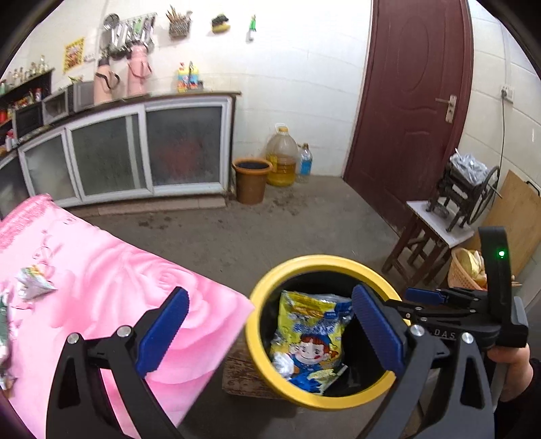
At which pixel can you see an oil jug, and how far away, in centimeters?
(282, 162), 159.5 centimeters

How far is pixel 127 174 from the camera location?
1.034 metres

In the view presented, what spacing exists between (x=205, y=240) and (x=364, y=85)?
1.892 meters

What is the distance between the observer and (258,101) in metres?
1.447

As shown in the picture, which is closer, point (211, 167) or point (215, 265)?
point (215, 265)

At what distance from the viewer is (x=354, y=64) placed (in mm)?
1329

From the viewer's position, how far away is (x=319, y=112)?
5.260ft

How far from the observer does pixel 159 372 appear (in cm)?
14.7

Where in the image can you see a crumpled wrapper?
(34,287)

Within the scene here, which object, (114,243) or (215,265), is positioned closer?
(114,243)

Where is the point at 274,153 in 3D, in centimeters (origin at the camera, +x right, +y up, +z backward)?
(2.7, 61.7, -158.1)

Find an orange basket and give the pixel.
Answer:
(468, 270)

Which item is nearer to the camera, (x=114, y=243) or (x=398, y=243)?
(x=114, y=243)

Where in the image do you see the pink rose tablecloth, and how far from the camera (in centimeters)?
(101, 290), 19.9 centimeters

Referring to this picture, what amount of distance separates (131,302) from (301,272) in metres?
0.278

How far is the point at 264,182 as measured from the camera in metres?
1.397

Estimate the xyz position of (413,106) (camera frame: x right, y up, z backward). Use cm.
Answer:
(100.2, 86.8, -100.0)

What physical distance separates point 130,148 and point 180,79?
67.2 centimetres

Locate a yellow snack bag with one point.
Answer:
(311, 337)

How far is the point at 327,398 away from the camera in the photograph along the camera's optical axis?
0.183 meters

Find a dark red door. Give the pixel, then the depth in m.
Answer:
[405,101], 1.051 m

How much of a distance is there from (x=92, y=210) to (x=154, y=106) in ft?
2.851

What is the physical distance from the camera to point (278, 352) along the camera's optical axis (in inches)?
14.22
